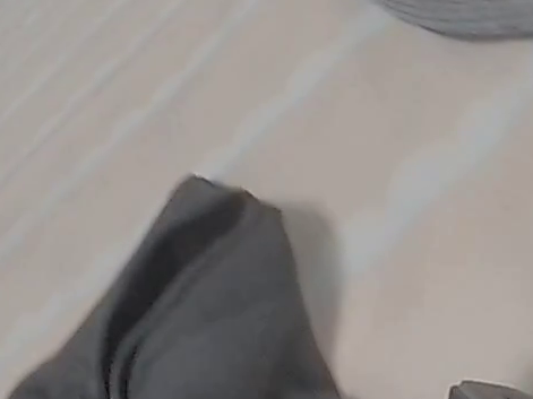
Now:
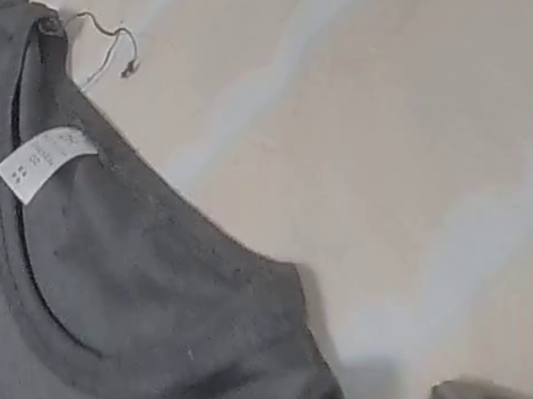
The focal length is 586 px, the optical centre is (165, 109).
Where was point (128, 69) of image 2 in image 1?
out of view
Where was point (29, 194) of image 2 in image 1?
out of view
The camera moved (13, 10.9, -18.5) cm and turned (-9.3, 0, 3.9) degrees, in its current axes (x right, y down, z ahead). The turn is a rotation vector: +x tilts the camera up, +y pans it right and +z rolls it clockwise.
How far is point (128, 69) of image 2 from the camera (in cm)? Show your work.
Match in image 1: out of view, so can't triangulate
Depth by eye ≈ 20.9 cm
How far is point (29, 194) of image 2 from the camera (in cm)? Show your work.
Match in image 1: out of view, so can't triangulate
Depth by eye ≈ 18.3 cm
